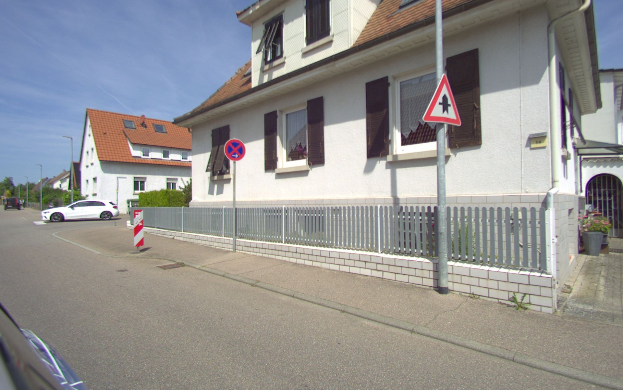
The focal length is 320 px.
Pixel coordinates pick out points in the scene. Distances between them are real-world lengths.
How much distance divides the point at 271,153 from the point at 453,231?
5547 mm

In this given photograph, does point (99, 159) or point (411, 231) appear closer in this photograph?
point (411, 231)

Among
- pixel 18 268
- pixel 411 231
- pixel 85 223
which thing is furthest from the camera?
pixel 85 223

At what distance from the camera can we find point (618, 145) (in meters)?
7.86

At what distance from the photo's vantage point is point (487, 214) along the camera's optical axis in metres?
4.65

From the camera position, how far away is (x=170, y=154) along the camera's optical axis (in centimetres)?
3119

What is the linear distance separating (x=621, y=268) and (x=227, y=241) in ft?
29.2

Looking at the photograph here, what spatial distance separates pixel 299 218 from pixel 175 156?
27493mm

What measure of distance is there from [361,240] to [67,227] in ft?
60.8

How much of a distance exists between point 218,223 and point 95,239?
593 cm

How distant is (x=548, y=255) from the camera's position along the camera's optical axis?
421 cm

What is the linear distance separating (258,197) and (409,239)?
487cm

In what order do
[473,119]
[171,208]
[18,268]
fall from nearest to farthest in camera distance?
[473,119], [18,268], [171,208]

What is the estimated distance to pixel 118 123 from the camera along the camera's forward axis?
31326 millimetres

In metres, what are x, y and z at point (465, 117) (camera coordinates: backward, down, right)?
(-5.16, -1.18, 2.53)

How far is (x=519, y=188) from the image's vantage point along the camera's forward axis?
532 centimetres

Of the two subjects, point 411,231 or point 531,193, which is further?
point 411,231

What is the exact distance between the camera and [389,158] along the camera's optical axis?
685cm

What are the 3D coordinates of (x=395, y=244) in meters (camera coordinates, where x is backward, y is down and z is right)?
(-6.53, 1.00, 1.79)

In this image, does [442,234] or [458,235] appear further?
[442,234]

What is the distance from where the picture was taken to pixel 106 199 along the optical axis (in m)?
27.3

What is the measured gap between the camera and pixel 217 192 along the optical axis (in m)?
11.5

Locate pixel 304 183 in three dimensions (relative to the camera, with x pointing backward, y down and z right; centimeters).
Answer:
(-860, -26, -6)
